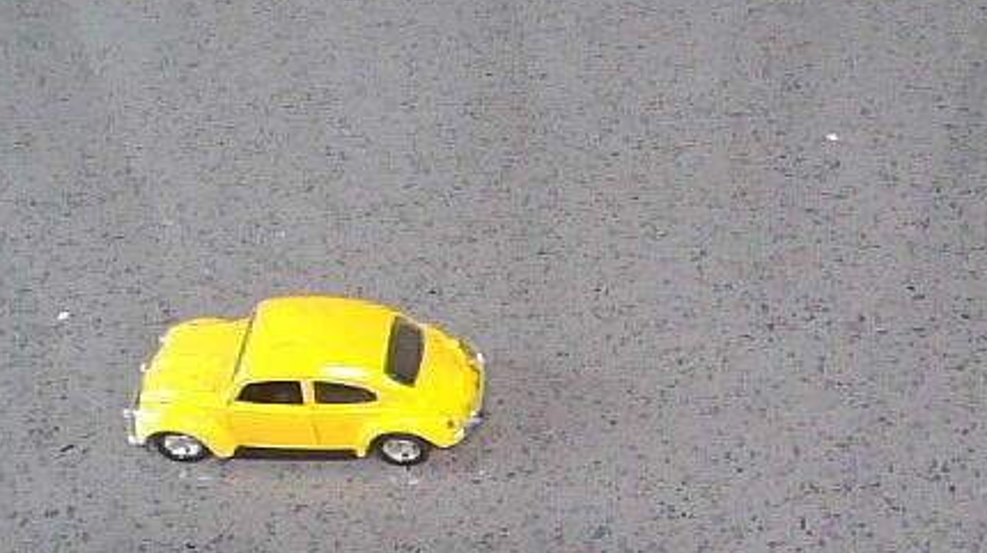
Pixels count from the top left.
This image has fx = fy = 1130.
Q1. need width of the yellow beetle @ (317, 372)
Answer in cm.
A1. 5 cm.

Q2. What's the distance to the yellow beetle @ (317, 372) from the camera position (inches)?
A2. 13 in.

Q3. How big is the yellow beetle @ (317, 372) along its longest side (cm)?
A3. 11 cm.

